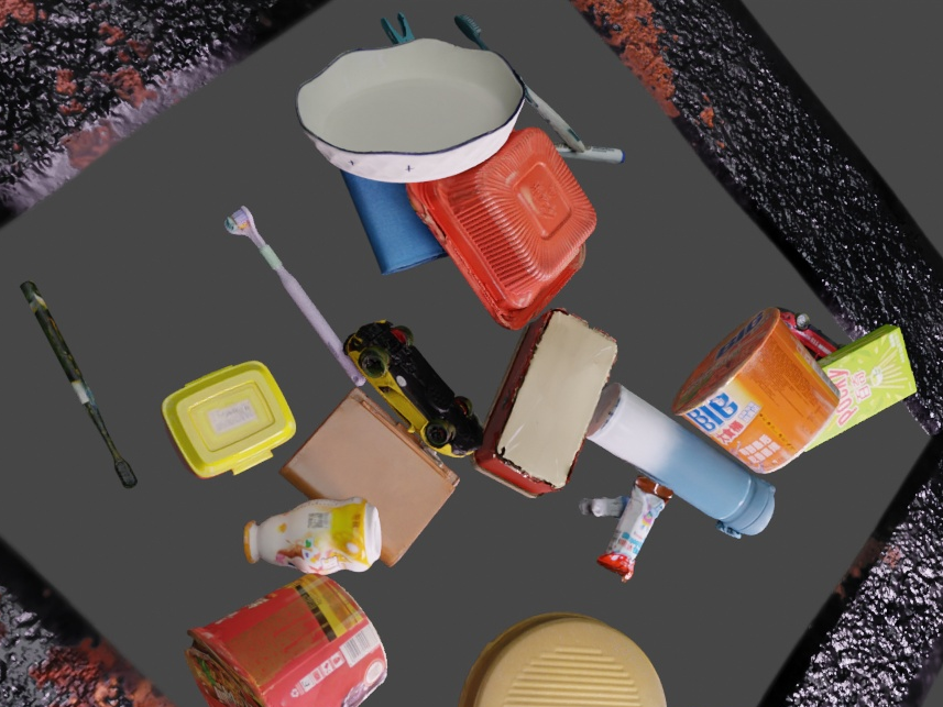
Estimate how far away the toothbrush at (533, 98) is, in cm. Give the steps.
Edges: (458, 15), (582, 153)
Real size across the line of sight: about 19.3 cm
Size in pixels = sqrt((582 - 458)^2 + (153 - 15)^2) = 186 px
Focal length: about 1010 px
Depth = focal length * real size / size in pixels = 1010 * 19.3 / 186 = 104.8 cm
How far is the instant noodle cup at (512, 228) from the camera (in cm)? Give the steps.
Edges: (409, 183), (516, 330)
Real size across the line of sight: about 17.4 cm
Size in pixels = sqrt((516 - 409)^2 + (330 - 183)^2) = 182 px
Depth = focal length * real size / size in pixels = 1010 * 17.4 / 182 = 96.6 cm
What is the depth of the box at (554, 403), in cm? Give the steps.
Edges: (579, 317), (510, 488)
Real size across the line of sight: about 17.8 cm
Size in pixels = sqrt((579 - 510)^2 + (488 - 317)^2) = 184 px
Depth = focal length * real size / size in pixels = 1010 * 17.8 / 184 = 97.7 cm
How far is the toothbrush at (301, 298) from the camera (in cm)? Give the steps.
Edges: (231, 214), (365, 378)
Real size across the line of sight: about 19.1 cm
Size in pixels = sqrt((365 - 231)^2 + (378 - 214)^2) = 212 px
Depth = focal length * real size / size in pixels = 1010 * 19.1 / 212 = 91.0 cm
